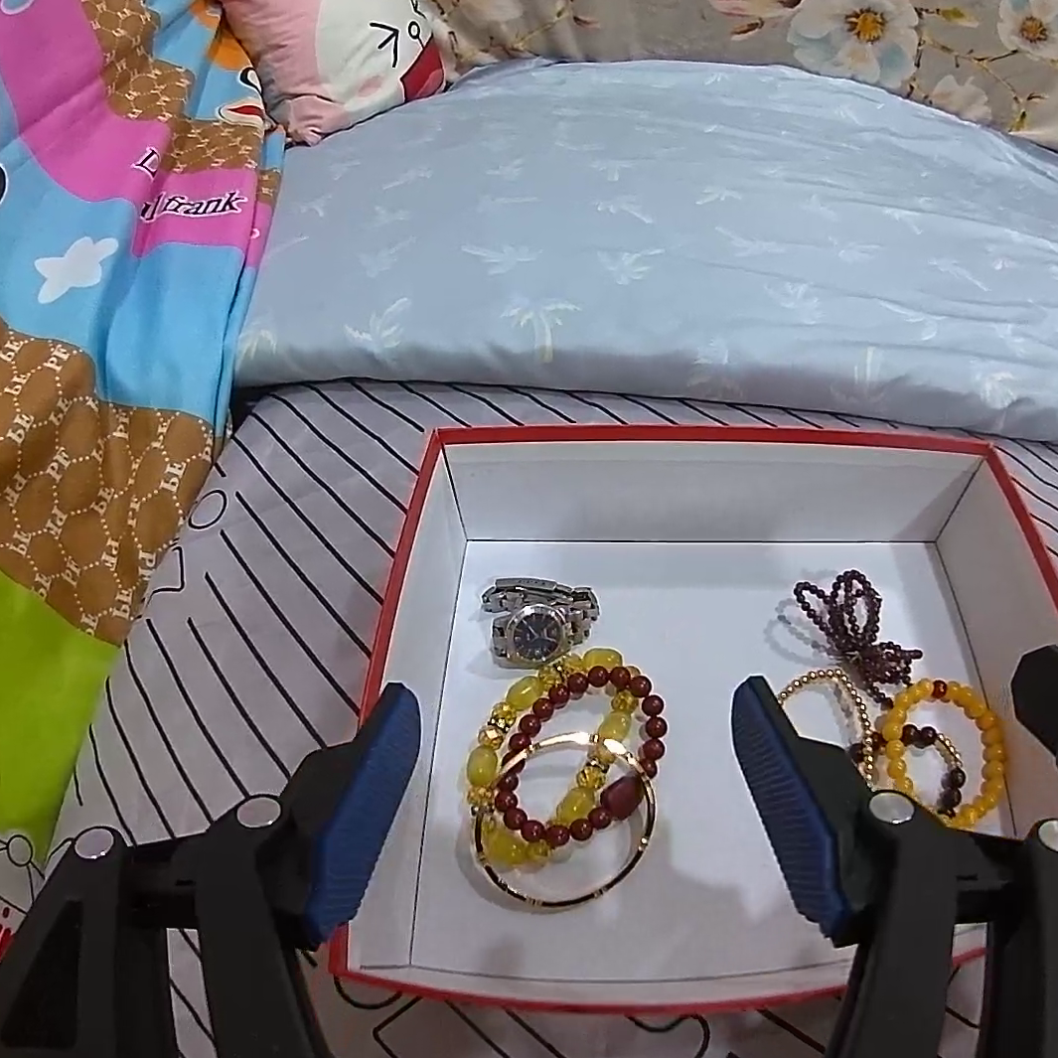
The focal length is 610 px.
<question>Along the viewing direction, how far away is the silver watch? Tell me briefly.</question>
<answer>Estimated at 22 centimetres.</answer>
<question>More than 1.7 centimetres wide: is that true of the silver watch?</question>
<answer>Yes</answer>
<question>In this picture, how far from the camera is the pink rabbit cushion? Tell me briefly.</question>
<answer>Roughly 54 centimetres from the viewpoint.</answer>
